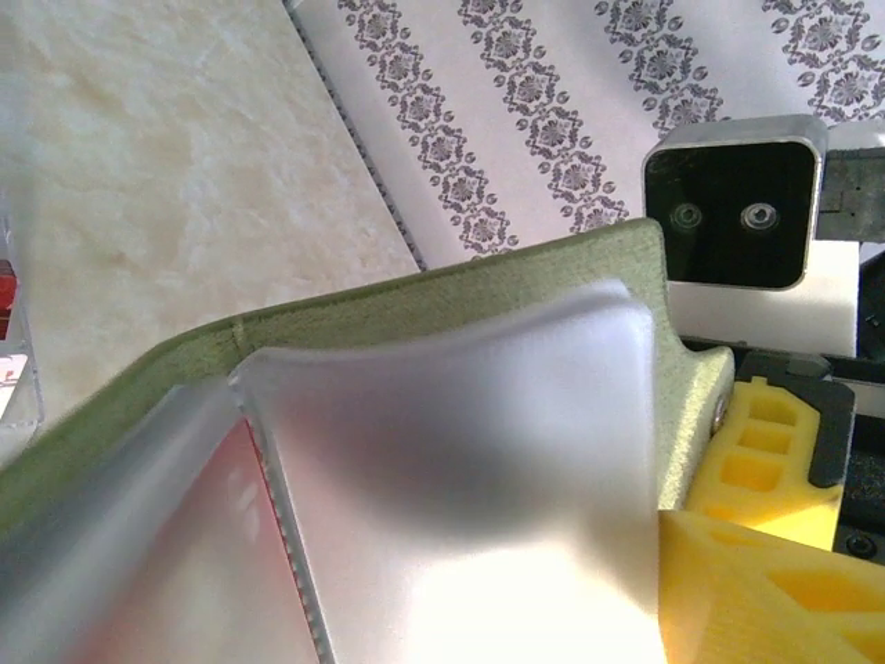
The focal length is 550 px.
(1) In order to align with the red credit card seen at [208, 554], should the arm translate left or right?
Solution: left
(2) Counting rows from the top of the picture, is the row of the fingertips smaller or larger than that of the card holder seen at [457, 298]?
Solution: larger
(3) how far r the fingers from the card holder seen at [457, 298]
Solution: roughly 43 mm
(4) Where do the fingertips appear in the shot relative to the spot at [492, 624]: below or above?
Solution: above
